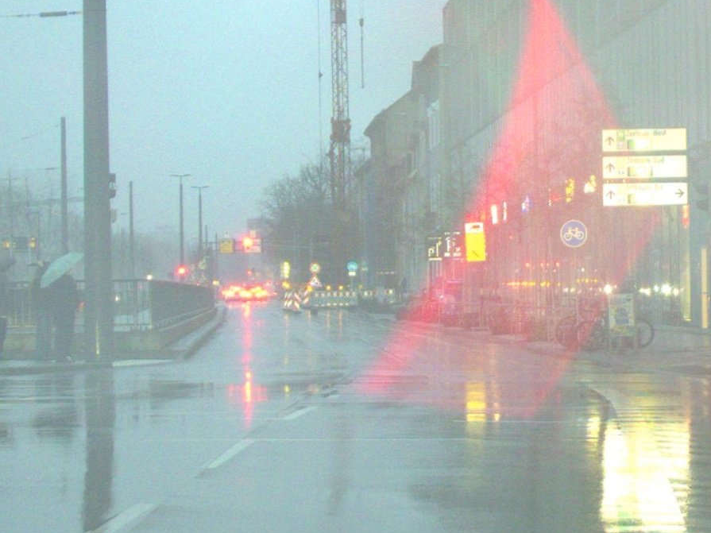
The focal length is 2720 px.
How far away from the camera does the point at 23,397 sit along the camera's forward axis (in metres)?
39.9

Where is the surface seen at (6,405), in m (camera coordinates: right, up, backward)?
(-5.09, -2.02, -39.77)

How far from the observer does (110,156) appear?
1802 inches

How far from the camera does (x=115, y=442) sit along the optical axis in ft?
149

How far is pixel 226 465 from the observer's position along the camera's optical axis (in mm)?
19244

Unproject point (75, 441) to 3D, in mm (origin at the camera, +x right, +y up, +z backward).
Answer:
(-4588, -2839, -44616)

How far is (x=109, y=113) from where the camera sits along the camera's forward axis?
4578 centimetres

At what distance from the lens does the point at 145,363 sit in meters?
44.3

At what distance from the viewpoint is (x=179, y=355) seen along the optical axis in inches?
1968

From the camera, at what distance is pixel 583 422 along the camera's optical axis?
61.5 m

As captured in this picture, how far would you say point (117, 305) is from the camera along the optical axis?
150ft
